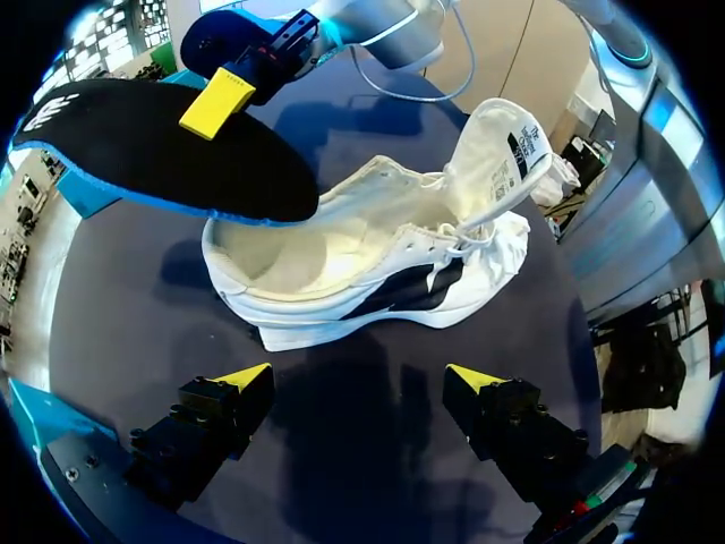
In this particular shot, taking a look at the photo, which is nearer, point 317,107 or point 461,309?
point 461,309

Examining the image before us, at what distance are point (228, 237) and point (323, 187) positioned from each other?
0.191 metres

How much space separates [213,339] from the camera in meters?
0.193

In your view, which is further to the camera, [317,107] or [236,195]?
[317,107]

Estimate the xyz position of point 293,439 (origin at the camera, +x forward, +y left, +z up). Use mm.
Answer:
(162, 56, -135)

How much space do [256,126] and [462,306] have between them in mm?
201

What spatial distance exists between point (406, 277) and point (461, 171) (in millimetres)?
82

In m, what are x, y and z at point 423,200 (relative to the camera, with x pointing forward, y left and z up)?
(0.164, -0.045, 0.056)

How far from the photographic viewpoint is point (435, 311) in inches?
7.46

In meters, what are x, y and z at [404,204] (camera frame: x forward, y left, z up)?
(0.168, -0.033, 0.054)

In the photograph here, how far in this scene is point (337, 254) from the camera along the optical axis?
186 mm

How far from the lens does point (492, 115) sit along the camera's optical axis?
0.332 feet

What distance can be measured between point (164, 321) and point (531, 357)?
402mm

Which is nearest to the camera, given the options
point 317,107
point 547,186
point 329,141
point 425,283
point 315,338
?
point 425,283

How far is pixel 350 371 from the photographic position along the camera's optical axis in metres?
0.192

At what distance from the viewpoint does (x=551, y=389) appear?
0.605 feet

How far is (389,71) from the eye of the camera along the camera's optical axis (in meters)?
0.536

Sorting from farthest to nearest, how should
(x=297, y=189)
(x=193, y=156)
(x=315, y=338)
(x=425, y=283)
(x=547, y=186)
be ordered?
(x=547, y=186) → (x=315, y=338) → (x=425, y=283) → (x=297, y=189) → (x=193, y=156)

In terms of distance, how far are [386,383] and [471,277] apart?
0.372 feet

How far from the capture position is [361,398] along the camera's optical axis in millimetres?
183

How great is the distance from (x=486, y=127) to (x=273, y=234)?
0.151 meters

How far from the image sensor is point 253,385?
0.079 metres

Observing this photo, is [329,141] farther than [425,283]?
Yes
